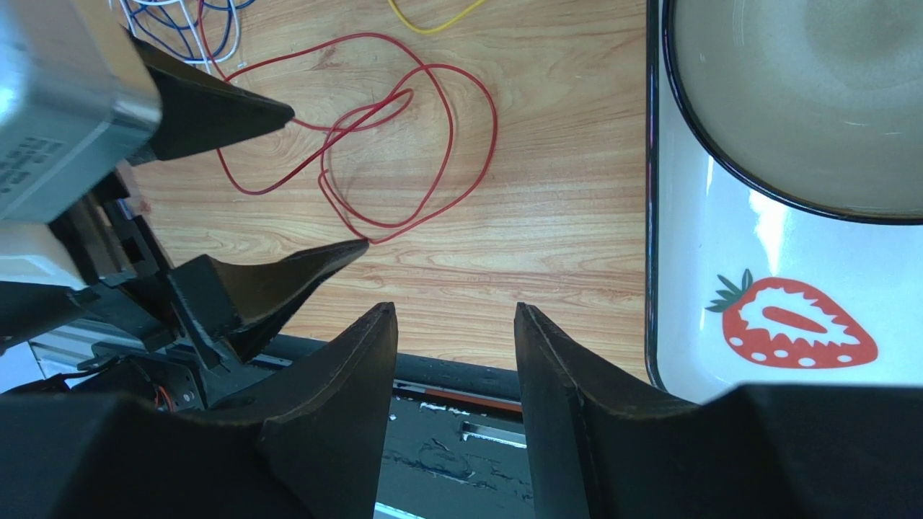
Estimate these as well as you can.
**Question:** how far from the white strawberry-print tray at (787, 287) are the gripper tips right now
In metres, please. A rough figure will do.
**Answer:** roughly 0.16 m

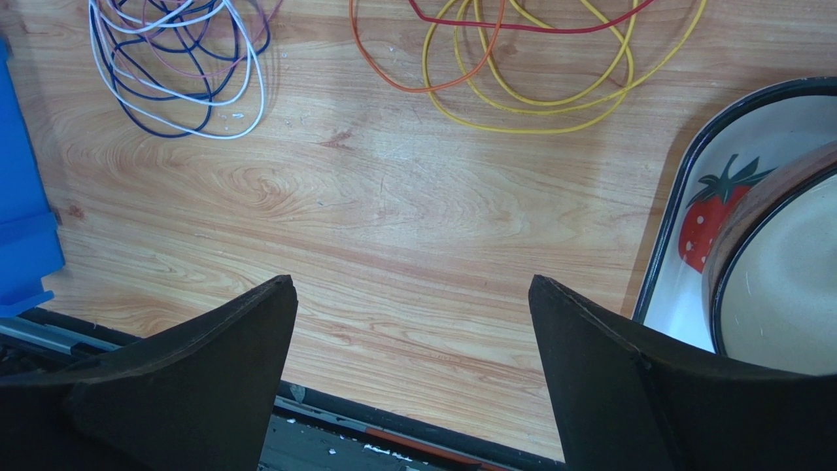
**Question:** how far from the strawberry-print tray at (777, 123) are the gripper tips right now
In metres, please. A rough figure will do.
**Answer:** roughly 0.18 m

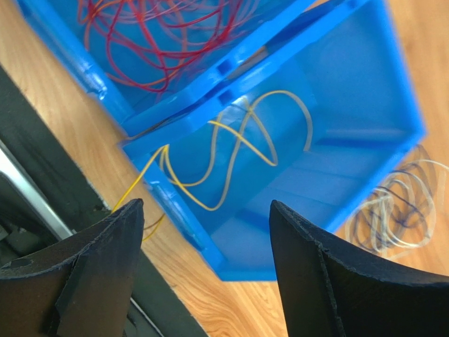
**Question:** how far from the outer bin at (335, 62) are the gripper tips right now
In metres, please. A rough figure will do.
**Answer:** roughly 0.25 m

